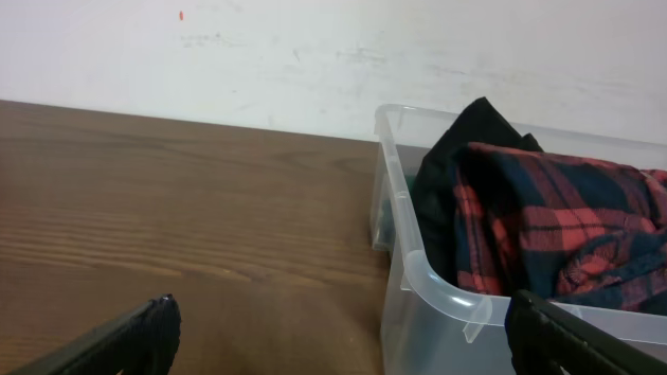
what is distance between the surface at column 11, row 123 and the white wall located at column 259, row 50
Roughly is fine.
around 38 centimeters
what is distance between the surface at column 455, row 101 and the surface at column 486, row 274
Roughly is fine.
around 43 centimeters
what is distance between the surface at column 396, row 52 and the surface at column 396, row 195
Roughly is fine.
around 40 centimeters
